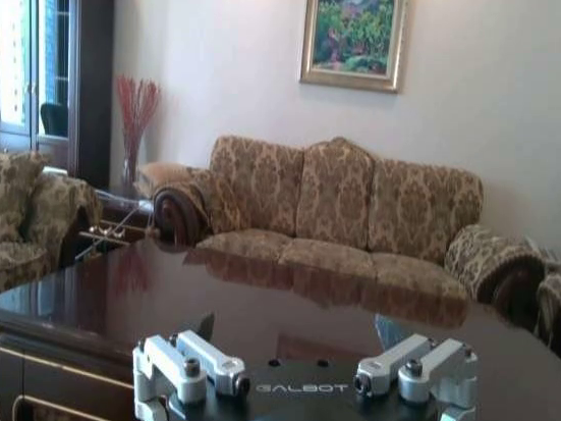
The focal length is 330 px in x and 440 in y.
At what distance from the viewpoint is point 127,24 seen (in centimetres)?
301.1

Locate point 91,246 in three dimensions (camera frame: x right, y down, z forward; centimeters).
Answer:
(-119.4, 16.8, 204.0)

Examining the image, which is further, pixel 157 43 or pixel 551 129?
pixel 157 43

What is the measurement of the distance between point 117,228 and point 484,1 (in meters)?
2.915

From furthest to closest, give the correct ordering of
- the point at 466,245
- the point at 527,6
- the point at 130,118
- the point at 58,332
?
1. the point at 130,118
2. the point at 527,6
3. the point at 466,245
4. the point at 58,332

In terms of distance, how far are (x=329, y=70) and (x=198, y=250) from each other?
1676 mm

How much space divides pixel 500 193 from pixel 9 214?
10.158ft

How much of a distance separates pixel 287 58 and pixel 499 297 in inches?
77.54

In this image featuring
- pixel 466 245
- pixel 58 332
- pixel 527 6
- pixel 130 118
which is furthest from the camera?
pixel 130 118

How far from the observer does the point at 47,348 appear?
85.1 centimetres

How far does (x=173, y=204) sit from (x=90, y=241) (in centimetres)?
56.5

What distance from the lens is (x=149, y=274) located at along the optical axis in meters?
1.209

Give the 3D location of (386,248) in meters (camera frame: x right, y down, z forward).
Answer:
(0.740, 0.198, 2.346)

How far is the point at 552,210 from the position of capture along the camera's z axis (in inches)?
97.30

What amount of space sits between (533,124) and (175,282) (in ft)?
8.748

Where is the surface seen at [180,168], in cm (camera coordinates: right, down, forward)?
(-81.6, -25.5, 266.8)

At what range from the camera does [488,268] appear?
68.31 inches

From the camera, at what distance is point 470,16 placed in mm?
2495

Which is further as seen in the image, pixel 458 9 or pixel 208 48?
pixel 208 48

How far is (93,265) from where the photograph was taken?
118.8cm

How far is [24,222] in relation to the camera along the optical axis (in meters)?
1.548

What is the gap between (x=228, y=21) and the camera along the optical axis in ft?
9.290
